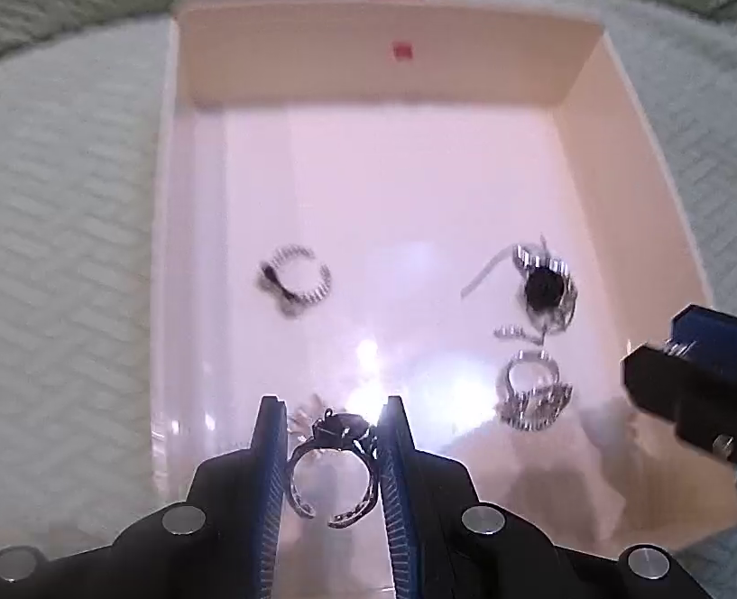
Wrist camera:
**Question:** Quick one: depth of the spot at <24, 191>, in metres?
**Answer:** 0.192 m

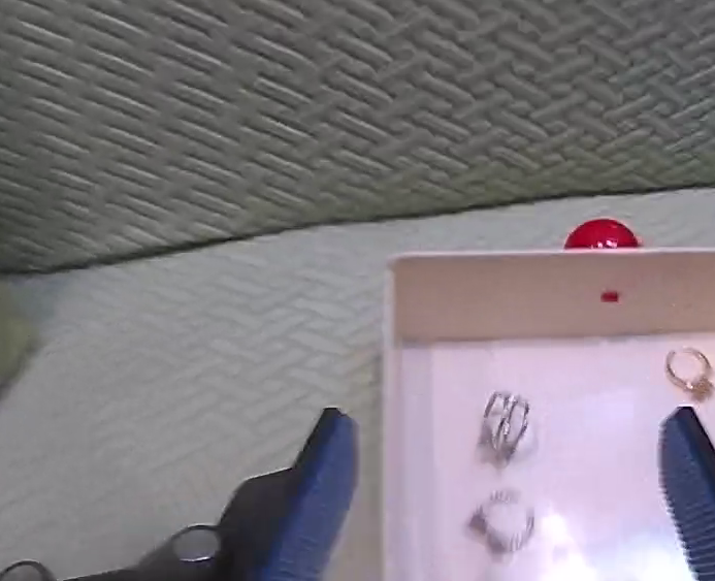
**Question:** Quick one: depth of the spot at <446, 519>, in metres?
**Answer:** 0.224 m

